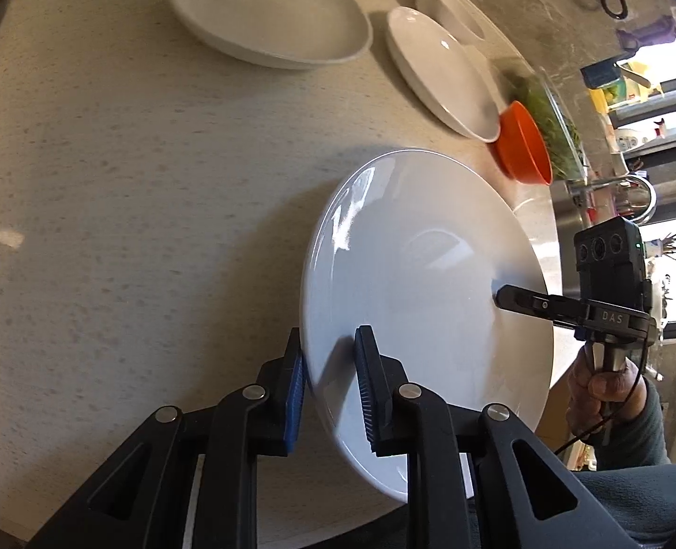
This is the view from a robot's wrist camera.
Point to the speckled beige stone tabletop, then give the depth in centimetres. Answer: (119, 206), 11.1cm
How far off is point (242, 151) from whoever took this picture? Answer: About 14.8cm.
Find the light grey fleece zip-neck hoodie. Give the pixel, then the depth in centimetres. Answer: This photo doesn't show any light grey fleece zip-neck hoodie.
